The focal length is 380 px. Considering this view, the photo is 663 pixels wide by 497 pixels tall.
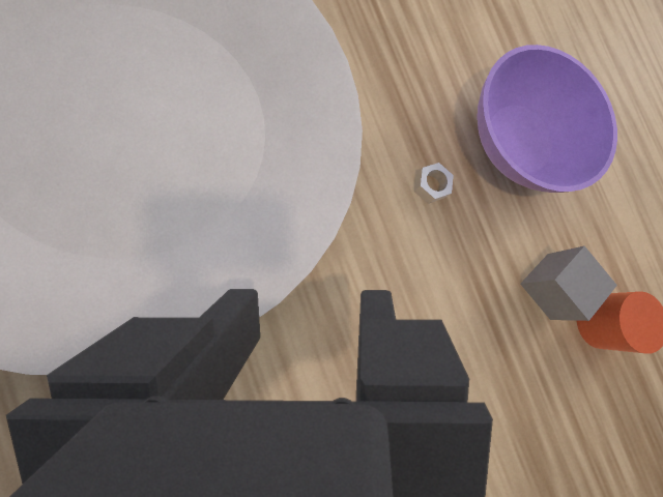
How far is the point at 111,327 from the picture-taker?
0.550 ft

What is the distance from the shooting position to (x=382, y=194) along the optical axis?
214 millimetres

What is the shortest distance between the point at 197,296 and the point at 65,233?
0.066 metres

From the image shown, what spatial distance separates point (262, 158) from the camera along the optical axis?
0.202 m

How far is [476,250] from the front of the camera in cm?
21.7

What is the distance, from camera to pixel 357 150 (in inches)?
7.60

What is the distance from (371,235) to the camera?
8.21 inches

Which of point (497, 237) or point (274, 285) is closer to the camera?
point (274, 285)

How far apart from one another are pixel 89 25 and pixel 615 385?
1.166 feet

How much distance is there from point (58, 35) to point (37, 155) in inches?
2.45

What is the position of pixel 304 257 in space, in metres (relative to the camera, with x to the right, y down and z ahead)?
(-0.012, 0.004, 0.181)

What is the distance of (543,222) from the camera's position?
22.8 centimetres

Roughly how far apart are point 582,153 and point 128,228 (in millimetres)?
259

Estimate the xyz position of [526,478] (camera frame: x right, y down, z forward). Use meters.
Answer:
(0.109, 0.128, 0.199)

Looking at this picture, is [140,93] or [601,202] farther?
[601,202]

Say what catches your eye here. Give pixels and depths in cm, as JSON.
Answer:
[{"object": "plate", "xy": [124, 165], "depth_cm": 19.1}, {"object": "nut", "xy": [441, 179], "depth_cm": 21.6}, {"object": "cube", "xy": [569, 285], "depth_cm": 19.0}, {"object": "cylinder", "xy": [627, 324], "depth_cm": 19.1}, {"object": "bowl", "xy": [546, 120], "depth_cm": 23.5}]

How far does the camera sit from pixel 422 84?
230mm

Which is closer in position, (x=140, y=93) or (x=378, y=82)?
(x=140, y=93)
